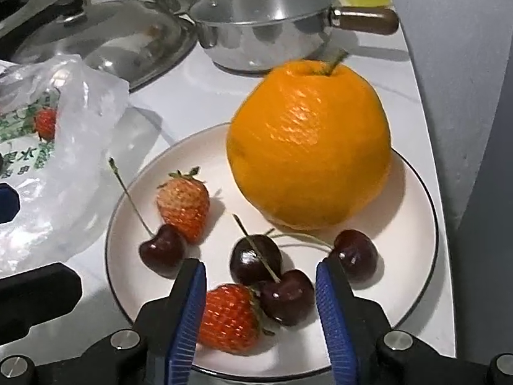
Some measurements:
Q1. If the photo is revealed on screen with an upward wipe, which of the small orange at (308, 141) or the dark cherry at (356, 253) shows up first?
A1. the dark cherry

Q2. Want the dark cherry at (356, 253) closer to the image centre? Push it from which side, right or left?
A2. right

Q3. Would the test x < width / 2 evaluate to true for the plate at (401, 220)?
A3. no

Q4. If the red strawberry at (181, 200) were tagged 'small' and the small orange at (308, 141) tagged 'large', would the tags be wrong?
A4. no

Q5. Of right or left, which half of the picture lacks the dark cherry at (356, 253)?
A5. left

